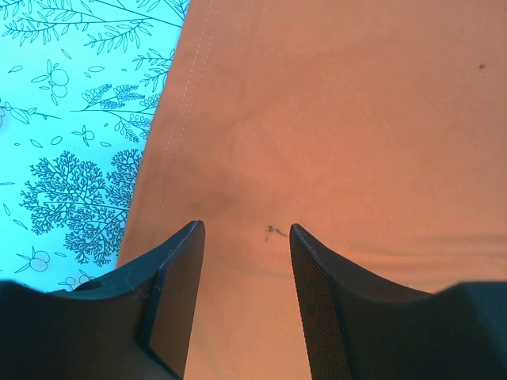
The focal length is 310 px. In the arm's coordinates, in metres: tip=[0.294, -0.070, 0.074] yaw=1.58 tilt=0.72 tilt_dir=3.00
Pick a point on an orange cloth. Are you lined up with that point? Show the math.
Orange cloth: pixel (345, 119)
Spot straight below the gripper: (234, 205)
Offset right in the picture ≈ 0.074 m
Offset up in the picture ≈ 0.056 m
Picture right, in the arm's axes = (cos(yaw), sin(yaw)) = (cos(1.58), sin(1.58)) = (-0.009, 1.000)
Picture up, in the arm's axes = (-sin(yaw), cos(yaw)) = (-1.000, -0.009)
Move = offset right × picture right + offset up × picture up = 0.074 × (-0.009, 1.000) + 0.056 × (-1.000, -0.009) = (-0.057, 0.073) m
Target = tip + move = (0.294, -0.070) + (-0.057, 0.073) = (0.237, 0.003) m
Length of the move = √((-0.057)² + 0.073²) = 0.093 m
Lined up (within 0.02 m)? 0.093 ≥ 0.02, so no
